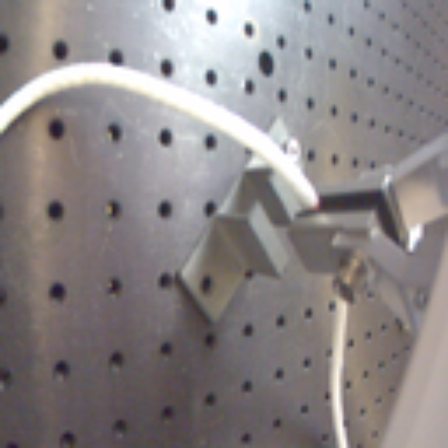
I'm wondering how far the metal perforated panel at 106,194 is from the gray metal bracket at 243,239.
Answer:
6.6 centimeters.
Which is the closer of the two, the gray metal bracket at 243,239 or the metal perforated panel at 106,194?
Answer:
The metal perforated panel.
